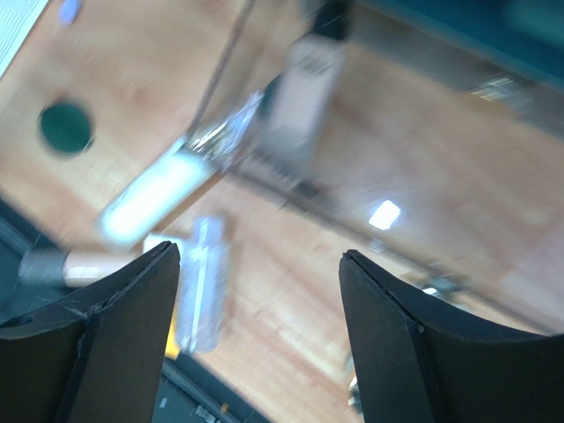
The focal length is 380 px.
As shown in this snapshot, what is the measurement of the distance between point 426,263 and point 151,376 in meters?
0.279

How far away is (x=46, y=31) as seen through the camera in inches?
13.44

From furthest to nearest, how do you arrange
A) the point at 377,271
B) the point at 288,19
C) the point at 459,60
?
1. the point at 288,19
2. the point at 459,60
3. the point at 377,271

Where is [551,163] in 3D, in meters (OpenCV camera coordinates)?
(0.222, -0.039, 0.322)

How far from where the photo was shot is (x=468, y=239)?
33.3cm

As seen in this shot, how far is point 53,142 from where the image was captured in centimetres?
34.8

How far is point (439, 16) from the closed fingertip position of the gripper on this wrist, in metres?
0.195

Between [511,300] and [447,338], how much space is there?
1.065ft

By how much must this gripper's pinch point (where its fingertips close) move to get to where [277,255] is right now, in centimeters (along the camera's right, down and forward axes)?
(0.5, 2.4, 19.7)

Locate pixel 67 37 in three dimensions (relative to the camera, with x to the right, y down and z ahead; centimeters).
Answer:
(-20.1, -16.3, 34.0)

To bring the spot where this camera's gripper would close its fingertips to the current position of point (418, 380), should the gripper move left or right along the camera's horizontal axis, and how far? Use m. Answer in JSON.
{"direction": "right", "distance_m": 0.036}

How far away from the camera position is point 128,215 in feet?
1.029

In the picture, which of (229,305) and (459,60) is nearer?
(459,60)

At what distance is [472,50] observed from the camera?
0.257 m

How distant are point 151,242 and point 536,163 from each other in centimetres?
34.0

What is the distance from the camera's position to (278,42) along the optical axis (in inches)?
12.94

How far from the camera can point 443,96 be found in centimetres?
32.3

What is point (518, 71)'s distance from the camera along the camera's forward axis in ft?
0.829

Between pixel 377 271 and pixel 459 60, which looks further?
pixel 459 60

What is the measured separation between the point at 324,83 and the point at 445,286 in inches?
8.52

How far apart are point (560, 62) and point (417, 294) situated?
22.2 centimetres

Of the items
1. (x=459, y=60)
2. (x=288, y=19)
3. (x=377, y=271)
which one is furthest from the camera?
(x=288, y=19)

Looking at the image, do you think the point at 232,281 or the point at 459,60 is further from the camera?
the point at 232,281

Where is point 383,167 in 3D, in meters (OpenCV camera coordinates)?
(0.087, -0.038, 0.332)

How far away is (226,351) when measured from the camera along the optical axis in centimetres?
35.8

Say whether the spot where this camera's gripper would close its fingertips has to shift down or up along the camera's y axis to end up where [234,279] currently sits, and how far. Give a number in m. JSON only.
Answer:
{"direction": "down", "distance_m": 0.047}

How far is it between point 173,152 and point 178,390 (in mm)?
232
